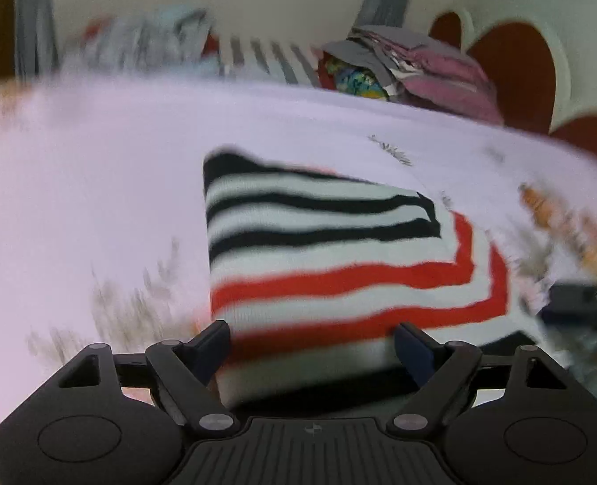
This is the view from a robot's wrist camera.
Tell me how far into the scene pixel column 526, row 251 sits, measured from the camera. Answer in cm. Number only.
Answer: 32.1
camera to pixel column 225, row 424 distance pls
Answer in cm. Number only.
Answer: 6.1
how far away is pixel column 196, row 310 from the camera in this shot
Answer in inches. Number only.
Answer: 7.8
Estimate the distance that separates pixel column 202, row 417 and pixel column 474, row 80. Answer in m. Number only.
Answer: 1.236
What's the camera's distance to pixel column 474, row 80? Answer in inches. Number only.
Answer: 36.8
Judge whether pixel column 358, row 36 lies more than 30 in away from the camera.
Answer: Yes
